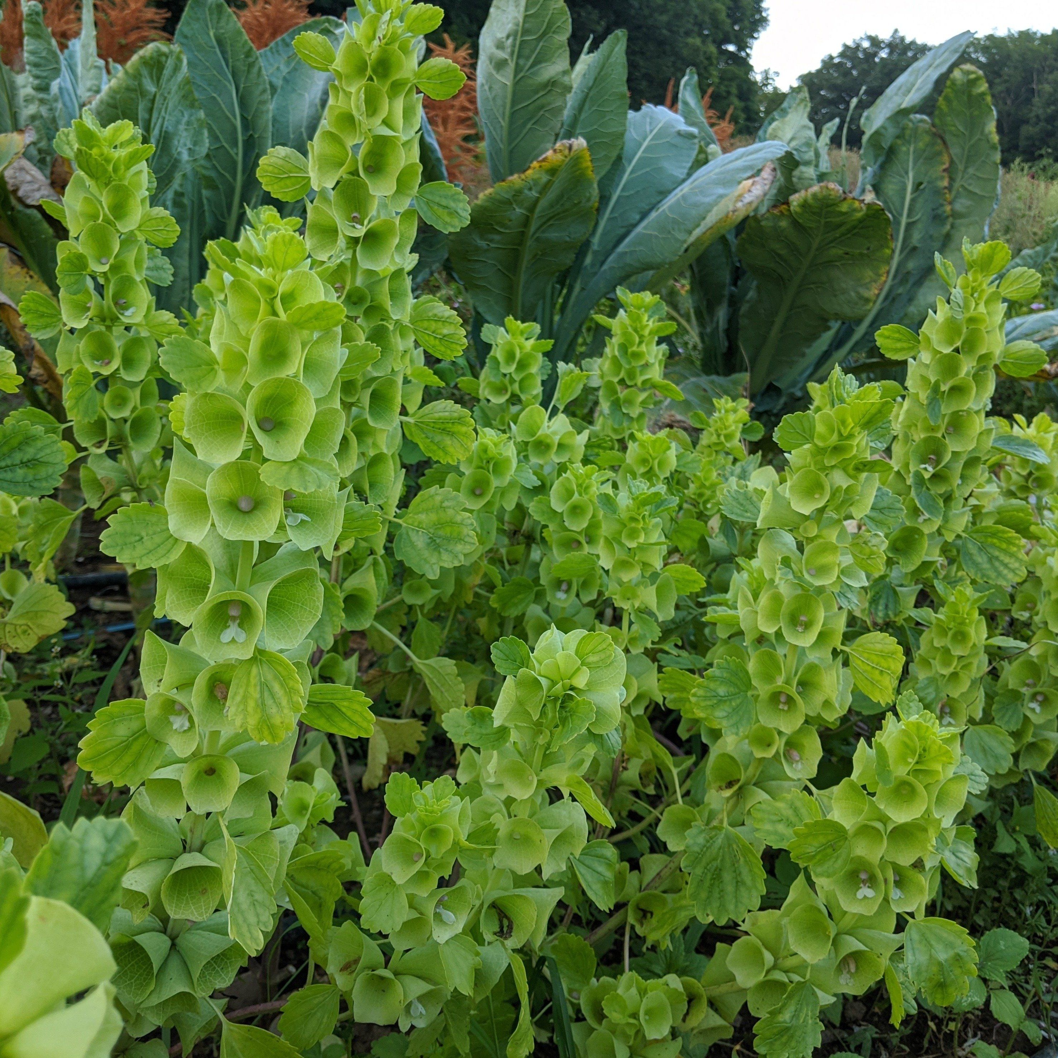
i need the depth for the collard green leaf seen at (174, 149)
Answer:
It's about 130.8 centimetres away.
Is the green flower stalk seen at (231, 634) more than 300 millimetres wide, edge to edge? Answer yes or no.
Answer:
no
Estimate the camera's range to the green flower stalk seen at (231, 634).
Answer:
Maybe 66.2 centimetres.
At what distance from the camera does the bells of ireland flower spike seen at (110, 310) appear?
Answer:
The bells of ireland flower spike seen at (110, 310) sits about 89.4 centimetres away.
